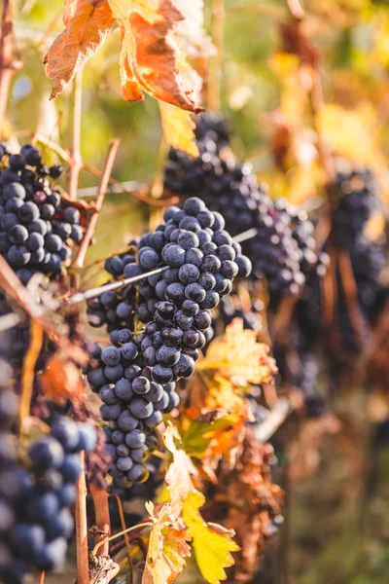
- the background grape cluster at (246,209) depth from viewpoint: 69.6cm
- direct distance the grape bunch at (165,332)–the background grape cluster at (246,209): 21.5cm
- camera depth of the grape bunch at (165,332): 51.3cm
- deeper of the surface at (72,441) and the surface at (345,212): the surface at (345,212)
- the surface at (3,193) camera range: 55.2cm
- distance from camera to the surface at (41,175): 57.0cm
